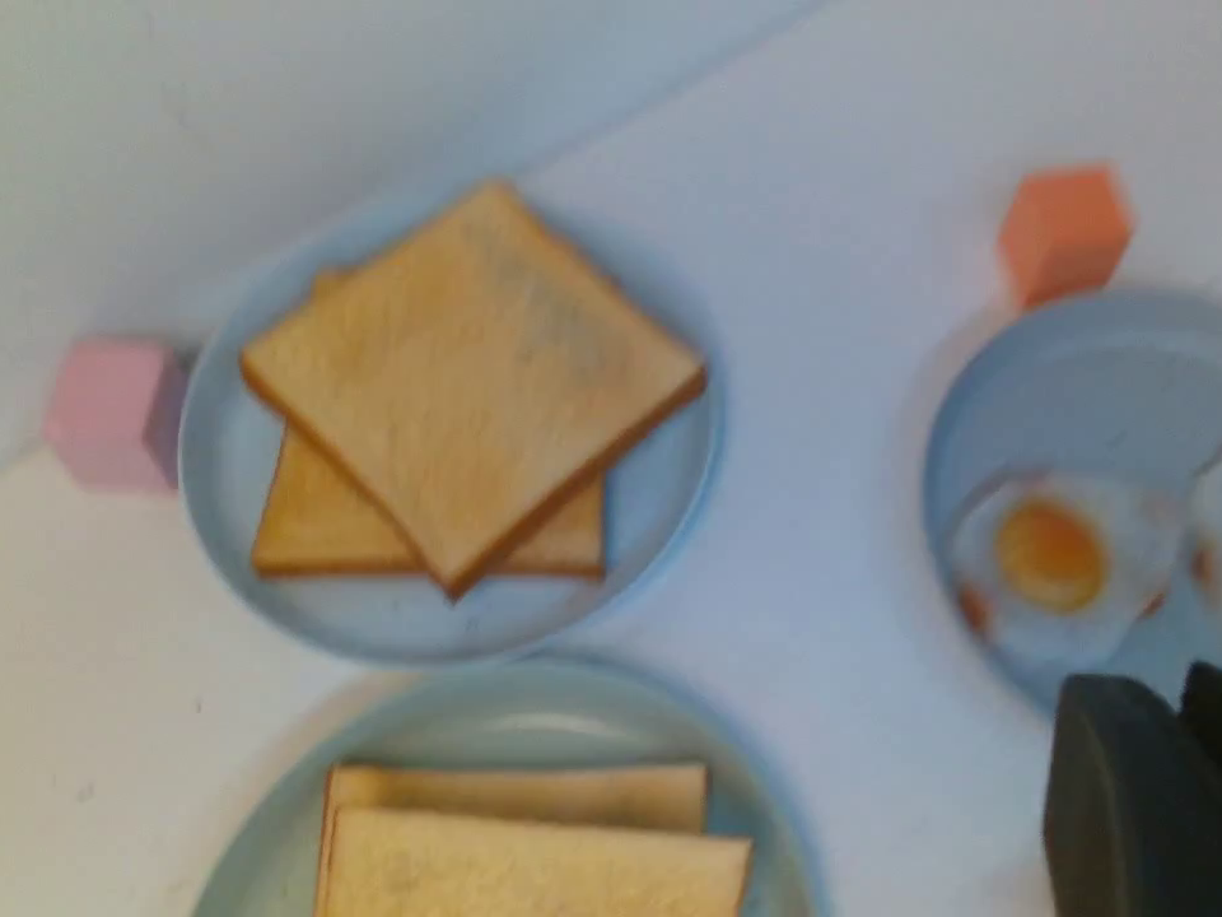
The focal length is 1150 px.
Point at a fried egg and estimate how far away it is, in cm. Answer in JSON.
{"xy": [1060, 545], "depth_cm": 40.6}
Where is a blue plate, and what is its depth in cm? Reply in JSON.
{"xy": [540, 711], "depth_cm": 37.3}
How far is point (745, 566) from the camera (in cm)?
41.2
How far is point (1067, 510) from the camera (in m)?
0.41
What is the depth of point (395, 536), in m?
0.38
